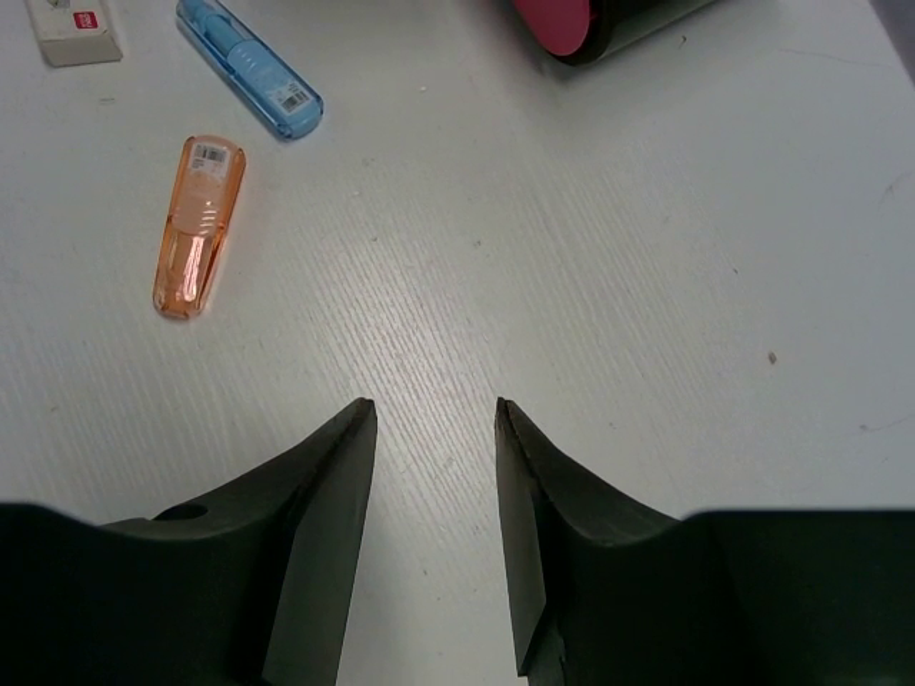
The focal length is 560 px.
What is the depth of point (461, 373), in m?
0.28
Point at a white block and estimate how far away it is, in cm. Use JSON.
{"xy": [75, 35], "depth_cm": 24.7}
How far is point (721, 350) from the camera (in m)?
0.32
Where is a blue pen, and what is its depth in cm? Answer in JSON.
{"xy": [280, 96], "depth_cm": 26.7}
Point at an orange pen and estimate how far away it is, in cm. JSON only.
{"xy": [210, 167], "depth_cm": 25.4}
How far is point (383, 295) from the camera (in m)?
0.28
